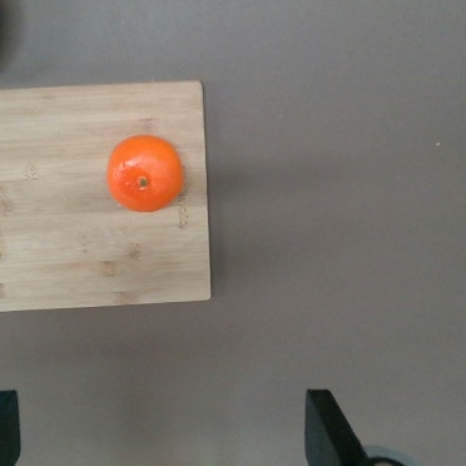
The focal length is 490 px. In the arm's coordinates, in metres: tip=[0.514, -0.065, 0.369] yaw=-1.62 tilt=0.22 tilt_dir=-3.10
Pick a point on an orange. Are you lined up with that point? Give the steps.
Orange: at (144, 168)
Going straight down, the gripper lands at: (176, 184)
Offset right in the image ≈ -0.029 m
Offset up in the image ≈ 0.017 m
Image right, in the arm's axes = (cos(yaw), sin(yaw)) = (cos(-1.62), sin(-1.62)) = (-0.049, -0.999)
Image up, in the arm's axes = (-sin(yaw), cos(yaw)) = (0.999, -0.049)
Move = offset right * image right + offset up * image up = -0.029 * (-0.049, -0.999) + 0.017 * (0.999, -0.049) = (0.018, 0.028) m
New position = tip + move = (0.514, -0.065) + (0.018, 0.028) = (0.532, -0.037) m
Length of the move = sqrt(0.018^2 + 0.028^2) = 0.033 m
Lined up (within 0.02 m)? 0.033 >= 0.02, so no
